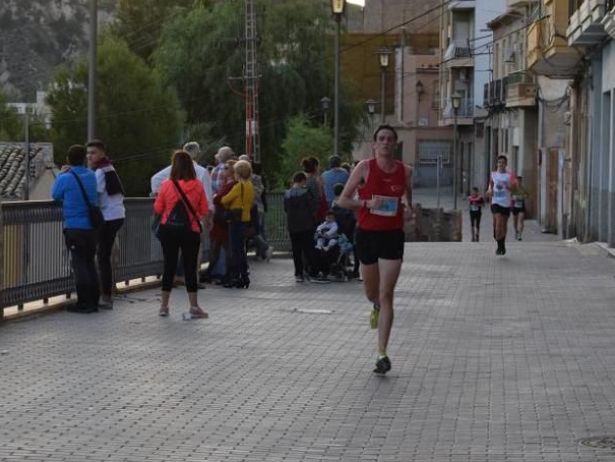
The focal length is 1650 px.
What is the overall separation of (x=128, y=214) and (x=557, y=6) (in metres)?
17.3

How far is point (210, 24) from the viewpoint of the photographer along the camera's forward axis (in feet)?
252

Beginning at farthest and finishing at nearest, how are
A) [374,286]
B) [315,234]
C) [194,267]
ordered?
[315,234] → [194,267] → [374,286]

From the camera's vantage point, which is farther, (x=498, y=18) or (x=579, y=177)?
(x=498, y=18)

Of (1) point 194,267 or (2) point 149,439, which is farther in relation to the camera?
(1) point 194,267

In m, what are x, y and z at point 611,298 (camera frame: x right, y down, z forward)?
(3.64, 0.81, 19.78)

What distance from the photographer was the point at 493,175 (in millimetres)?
30546

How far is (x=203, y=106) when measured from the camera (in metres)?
78.0

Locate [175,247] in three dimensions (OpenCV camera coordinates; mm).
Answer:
(-1358, 172, 17016)

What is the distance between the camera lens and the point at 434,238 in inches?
2003

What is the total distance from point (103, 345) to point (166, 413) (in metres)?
4.06

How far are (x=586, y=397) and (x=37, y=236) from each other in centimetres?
771

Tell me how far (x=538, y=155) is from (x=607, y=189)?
79.0 feet

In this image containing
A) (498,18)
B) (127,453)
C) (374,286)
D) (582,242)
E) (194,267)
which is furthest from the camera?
(498,18)

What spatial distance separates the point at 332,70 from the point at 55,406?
6779cm

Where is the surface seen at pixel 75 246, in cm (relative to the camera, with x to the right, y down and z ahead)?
(-237, 16, 1697)

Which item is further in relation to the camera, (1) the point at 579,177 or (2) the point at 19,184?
(2) the point at 19,184

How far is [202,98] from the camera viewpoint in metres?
77.7

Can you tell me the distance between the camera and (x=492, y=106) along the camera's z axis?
78061 mm

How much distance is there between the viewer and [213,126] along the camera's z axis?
255 feet

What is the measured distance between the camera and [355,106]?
7745 cm

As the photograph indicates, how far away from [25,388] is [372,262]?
294 centimetres

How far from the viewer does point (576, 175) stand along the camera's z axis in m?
38.0
